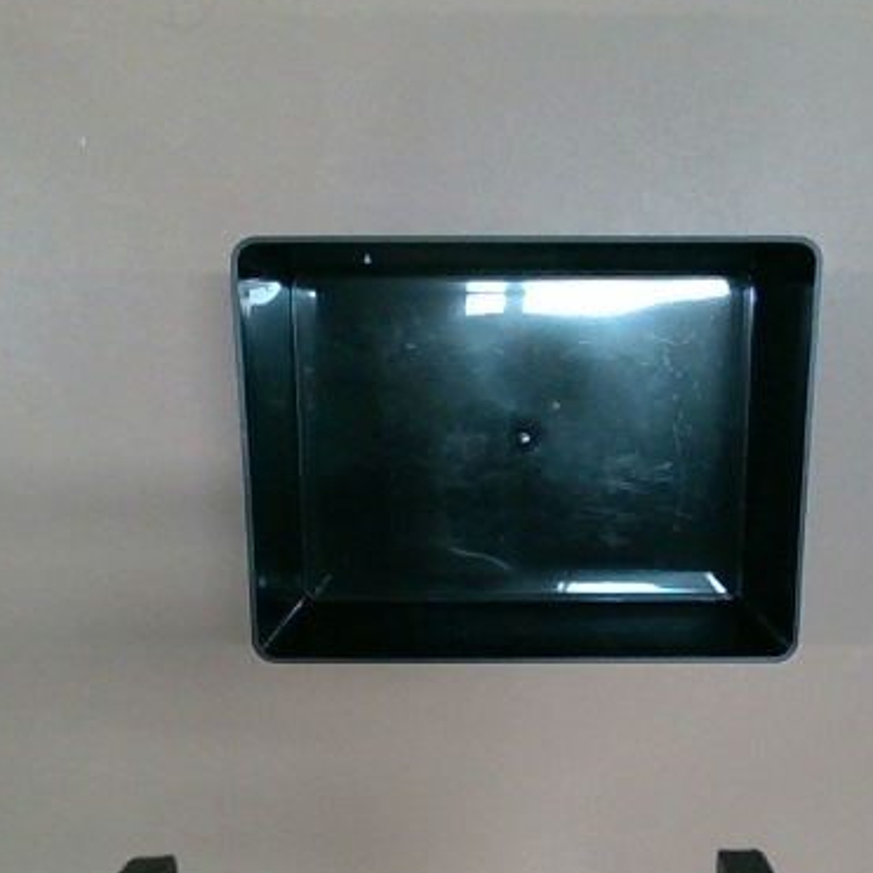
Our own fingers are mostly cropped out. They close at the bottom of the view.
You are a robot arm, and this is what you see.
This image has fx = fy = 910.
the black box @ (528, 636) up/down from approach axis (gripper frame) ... Down: 53 mm
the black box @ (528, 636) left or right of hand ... Right
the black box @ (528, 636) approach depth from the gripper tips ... 416 mm
